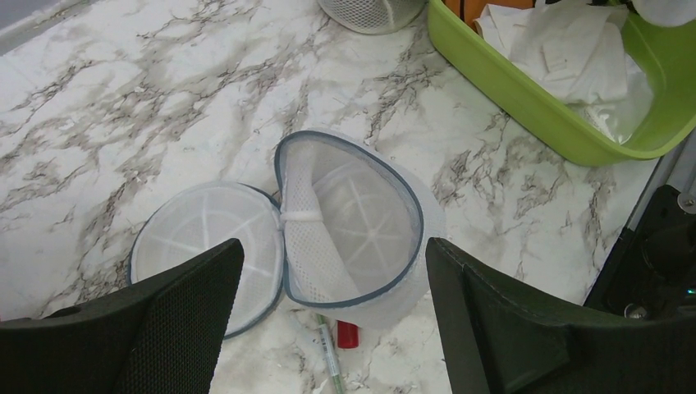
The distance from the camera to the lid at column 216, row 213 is 37 centimeters.
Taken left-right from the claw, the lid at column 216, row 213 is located 13 centimeters left.
